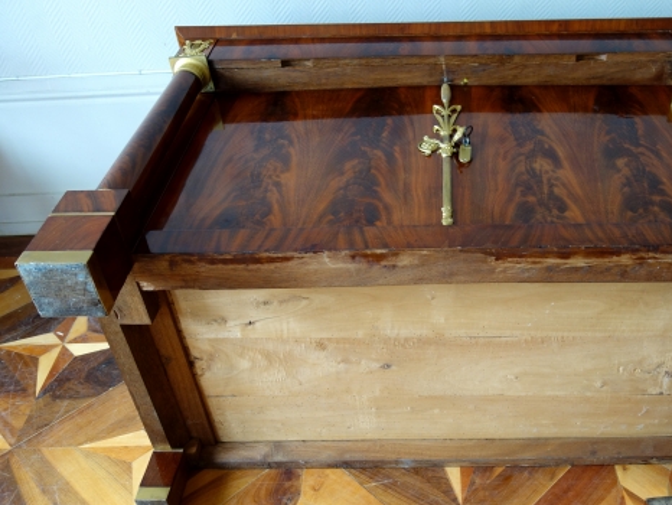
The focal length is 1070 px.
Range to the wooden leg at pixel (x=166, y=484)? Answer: 1.90 m
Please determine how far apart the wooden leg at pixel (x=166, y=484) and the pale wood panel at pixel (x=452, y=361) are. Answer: 0.55 m
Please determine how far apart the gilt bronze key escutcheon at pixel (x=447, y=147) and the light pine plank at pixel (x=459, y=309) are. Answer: 0.27 m
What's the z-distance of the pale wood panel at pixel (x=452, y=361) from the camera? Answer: 1.86 m
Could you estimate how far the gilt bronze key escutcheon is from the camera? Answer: 1.81 m
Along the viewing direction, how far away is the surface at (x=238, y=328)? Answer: 1.81 m
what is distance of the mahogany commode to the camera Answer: 1.79 m
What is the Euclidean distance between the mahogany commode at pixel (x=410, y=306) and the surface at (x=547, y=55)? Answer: 0.57 m
